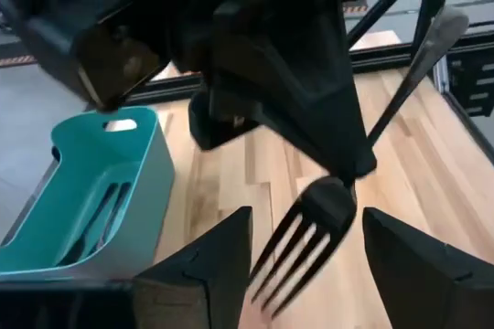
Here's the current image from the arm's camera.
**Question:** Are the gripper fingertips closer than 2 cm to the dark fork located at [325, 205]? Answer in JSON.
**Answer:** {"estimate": true}

